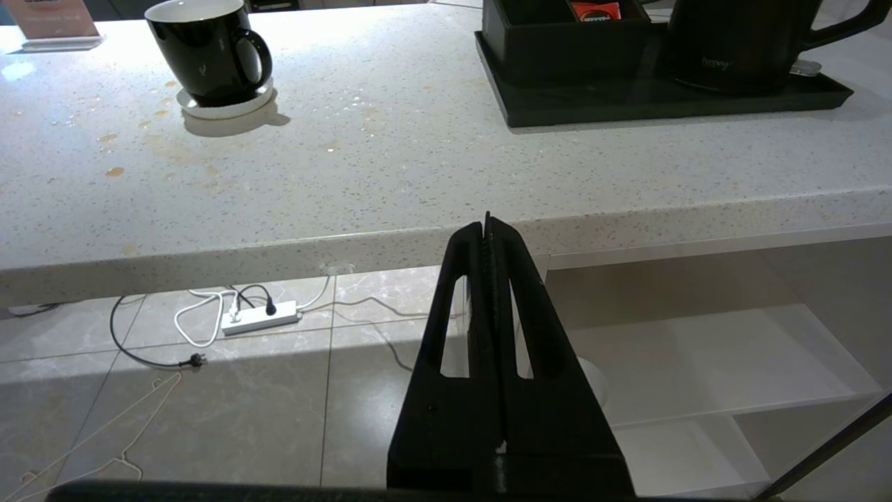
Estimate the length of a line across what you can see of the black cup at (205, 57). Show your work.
Real span ≈ 9.5 cm
Edge pixels: (172, 71), (259, 35)
Span in the image = √((259 - 172)² + (71 - 35)²) = 94 px
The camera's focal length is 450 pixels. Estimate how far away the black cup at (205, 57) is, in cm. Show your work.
Depth = focal length × real span / span in the image = 450 × 9.5 / 94 = 45.5 cm
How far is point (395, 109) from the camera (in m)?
0.472
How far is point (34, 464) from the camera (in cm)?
109.4
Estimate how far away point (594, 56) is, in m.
0.486
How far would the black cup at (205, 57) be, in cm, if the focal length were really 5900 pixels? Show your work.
Depth = focal length × real span / span in the image = 5900 × 9.5 / 94 = 596.3 cm
